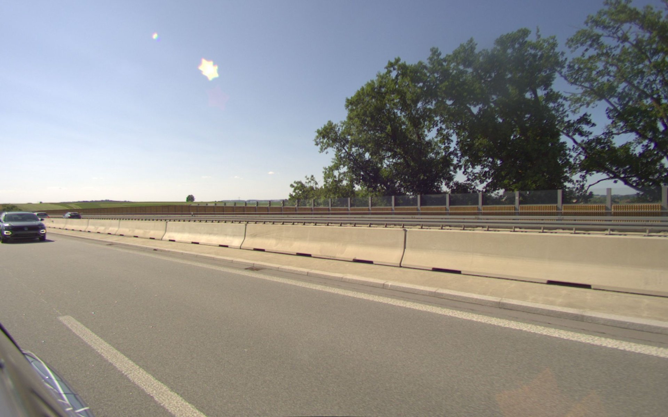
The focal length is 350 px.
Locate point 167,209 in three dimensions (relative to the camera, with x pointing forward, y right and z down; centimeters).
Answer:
(4853, -2249, 22)

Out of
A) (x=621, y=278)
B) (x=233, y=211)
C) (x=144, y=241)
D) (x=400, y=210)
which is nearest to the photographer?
(x=621, y=278)

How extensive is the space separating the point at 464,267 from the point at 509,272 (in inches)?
30.0

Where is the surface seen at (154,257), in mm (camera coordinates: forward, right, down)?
(11434, -5723, 1615)

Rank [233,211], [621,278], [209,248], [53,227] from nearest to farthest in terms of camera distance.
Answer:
[621,278] < [209,248] < [53,227] < [233,211]

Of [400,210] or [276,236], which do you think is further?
[400,210]

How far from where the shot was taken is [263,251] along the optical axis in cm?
1102

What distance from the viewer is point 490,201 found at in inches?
1140

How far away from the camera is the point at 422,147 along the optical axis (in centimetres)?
2862

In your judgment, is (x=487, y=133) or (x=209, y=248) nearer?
(x=209, y=248)

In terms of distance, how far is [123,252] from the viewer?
13.3 meters

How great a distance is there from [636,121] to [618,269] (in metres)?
26.0

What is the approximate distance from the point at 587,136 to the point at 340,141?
2082 cm

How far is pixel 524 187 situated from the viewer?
2303 cm

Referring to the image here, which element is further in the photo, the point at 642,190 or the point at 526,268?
the point at 642,190

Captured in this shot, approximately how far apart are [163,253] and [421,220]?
14.9 metres

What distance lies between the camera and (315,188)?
47.7 meters

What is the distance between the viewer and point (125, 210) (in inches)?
2337

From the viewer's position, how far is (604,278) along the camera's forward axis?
5.23 m

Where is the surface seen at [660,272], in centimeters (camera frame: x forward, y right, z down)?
(492, 470, 89)

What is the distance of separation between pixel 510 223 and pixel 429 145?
12.1 m

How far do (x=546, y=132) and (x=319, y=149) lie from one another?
18.9m

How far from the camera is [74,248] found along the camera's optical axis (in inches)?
592
